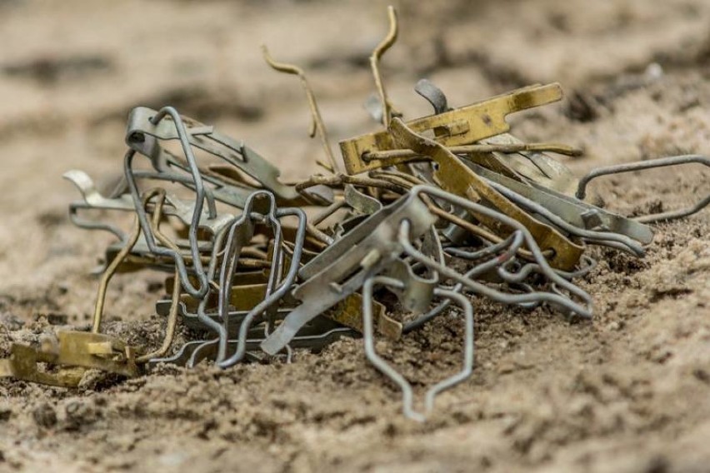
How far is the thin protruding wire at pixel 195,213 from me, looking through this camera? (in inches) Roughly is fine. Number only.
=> 12
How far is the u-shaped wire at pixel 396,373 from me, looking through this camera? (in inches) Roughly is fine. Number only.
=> 11
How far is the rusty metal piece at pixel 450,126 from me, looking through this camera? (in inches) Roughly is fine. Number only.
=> 13
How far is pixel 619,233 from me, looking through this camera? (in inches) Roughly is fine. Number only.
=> 12
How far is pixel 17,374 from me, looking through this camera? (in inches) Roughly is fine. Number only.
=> 11
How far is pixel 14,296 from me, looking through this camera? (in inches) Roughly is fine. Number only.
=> 15
